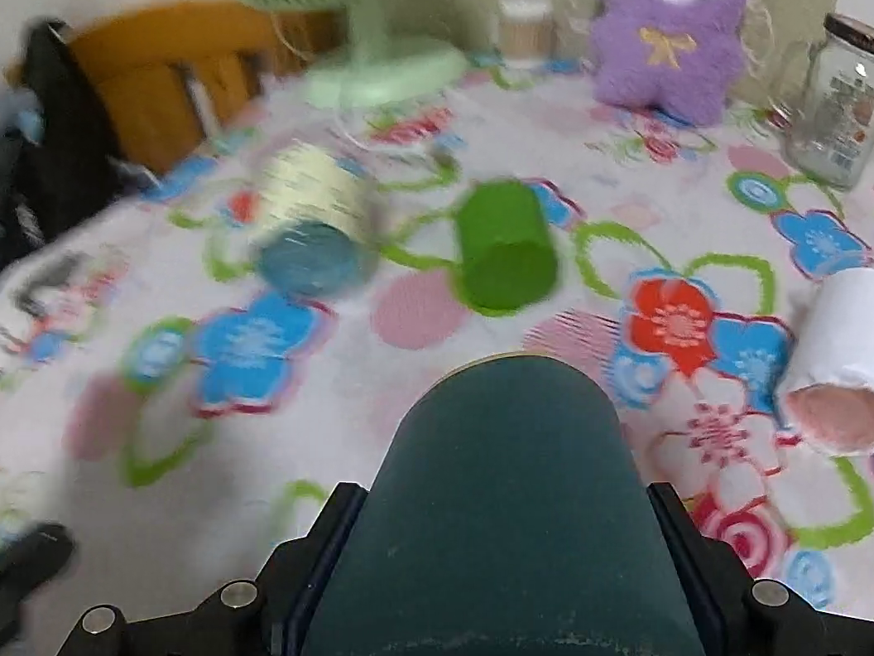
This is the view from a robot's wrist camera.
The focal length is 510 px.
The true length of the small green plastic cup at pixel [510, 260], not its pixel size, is 6.8 cm.
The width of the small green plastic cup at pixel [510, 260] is 4.4 cm.
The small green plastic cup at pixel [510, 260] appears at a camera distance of 23.6 cm.
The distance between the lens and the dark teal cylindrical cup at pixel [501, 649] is 5.2 cm.
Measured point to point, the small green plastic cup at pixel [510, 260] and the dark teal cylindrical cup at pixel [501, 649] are 20.1 cm apart.
